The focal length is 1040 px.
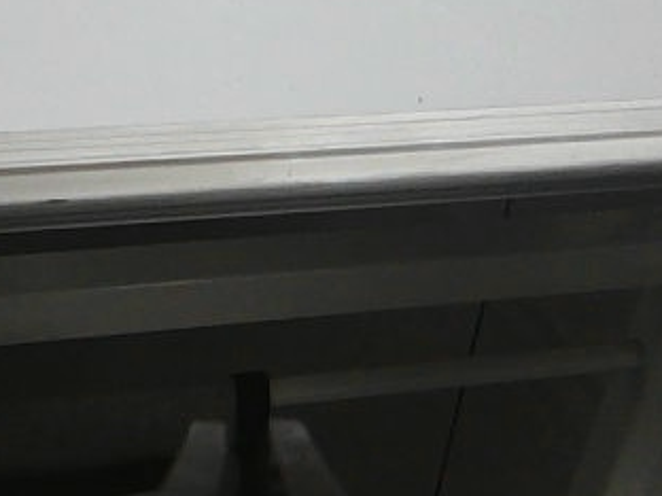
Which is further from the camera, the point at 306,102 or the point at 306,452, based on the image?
the point at 306,102

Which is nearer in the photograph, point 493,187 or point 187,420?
point 493,187

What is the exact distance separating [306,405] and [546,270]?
10.5 centimetres

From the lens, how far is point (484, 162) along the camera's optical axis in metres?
0.259

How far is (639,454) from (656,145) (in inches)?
7.87

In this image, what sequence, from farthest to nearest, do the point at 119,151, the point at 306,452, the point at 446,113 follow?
the point at 446,113
the point at 119,151
the point at 306,452

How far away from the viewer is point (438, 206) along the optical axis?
0.869ft

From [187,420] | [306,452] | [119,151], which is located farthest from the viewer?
[187,420]

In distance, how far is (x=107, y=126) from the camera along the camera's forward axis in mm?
240

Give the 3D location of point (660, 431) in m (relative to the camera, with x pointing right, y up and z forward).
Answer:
(0.128, -0.071, 0.428)

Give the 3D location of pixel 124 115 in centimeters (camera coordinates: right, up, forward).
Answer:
(-4.8, 3.1, 24.1)

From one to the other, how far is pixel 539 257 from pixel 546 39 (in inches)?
2.60

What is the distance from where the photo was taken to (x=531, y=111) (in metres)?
0.267

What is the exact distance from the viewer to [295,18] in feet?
0.838

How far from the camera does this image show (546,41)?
0.272 m

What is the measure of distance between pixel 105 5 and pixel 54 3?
0.039 feet

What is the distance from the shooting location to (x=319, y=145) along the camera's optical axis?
0.250 metres

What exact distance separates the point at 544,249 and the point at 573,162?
41 mm

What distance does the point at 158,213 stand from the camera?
0.240 m

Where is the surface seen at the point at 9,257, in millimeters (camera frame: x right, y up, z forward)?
(-75, -2, 241)

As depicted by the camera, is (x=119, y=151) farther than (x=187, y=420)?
No

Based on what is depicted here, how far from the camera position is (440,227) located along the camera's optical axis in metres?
0.273

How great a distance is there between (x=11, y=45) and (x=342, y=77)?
0.080m
